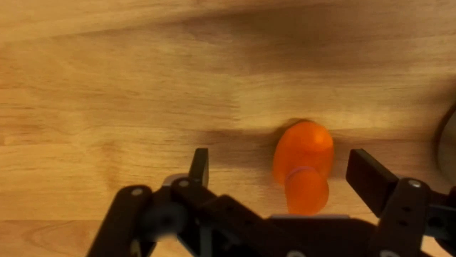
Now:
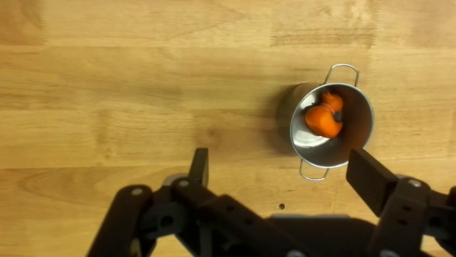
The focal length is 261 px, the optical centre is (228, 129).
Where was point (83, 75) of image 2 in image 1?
[65, 89]
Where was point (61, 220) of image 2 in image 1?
out of view
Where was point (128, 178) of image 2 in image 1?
hidden
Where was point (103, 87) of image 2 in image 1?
[100, 105]
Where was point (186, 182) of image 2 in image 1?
on the gripper
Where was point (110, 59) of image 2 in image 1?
[102, 57]
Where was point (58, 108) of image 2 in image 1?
[44, 141]
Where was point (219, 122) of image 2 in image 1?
hidden
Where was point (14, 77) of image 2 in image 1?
out of view
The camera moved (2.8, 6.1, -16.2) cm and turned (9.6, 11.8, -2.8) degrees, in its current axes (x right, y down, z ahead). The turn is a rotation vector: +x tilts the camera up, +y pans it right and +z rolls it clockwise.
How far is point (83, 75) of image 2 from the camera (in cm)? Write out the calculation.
Match in image 1: (65, 89)
Lens distortion: small
Without the rotation = (65, 89) rotated by (-9.6, -11.8, 2.8) degrees = (-17, 120)
Parallax in x = -17 − 83 = -100 px
Pixels from centre = -17 − 228 = -245 px
Depth = (focal length × move right − pixels from centre × move ahead) ÷ parallax = (261 × 2.8 − (-245) × (-16.2)) ÷ (-100) = (730.8 − 3969) ÷ (-100) = -3238.2 ÷ (-100) = 32.4 cm
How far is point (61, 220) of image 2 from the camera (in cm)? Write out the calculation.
Match in image 1: out of view, so can't triangulate
Estimated depth ≈ 37.1 cm
